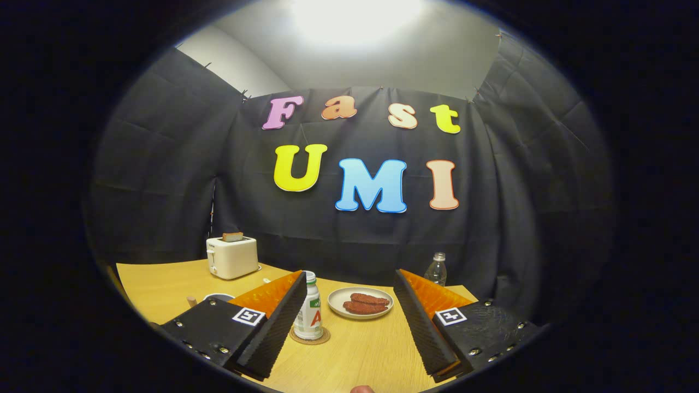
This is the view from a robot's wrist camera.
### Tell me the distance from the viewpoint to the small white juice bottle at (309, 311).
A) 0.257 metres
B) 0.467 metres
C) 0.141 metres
A

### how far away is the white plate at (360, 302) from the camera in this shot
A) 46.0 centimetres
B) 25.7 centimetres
A

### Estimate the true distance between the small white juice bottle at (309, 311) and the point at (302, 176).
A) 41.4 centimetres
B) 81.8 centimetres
B

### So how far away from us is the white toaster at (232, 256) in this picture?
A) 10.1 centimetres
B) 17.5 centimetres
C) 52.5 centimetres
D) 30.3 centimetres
C

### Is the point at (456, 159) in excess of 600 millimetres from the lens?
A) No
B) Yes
B

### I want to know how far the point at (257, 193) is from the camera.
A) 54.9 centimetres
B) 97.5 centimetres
B

